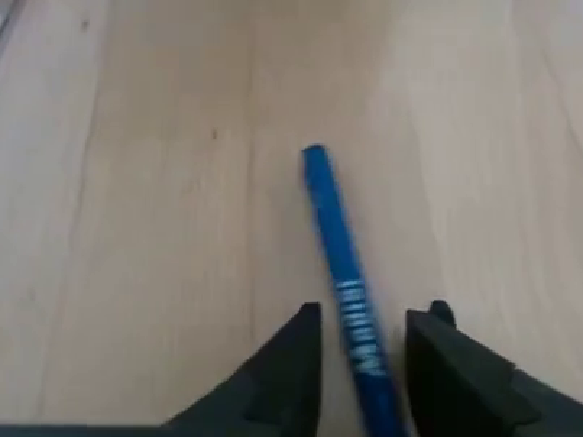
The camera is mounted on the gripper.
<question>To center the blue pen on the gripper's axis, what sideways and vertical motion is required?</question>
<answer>Left 0.5 cm, up 1.6 cm</answer>
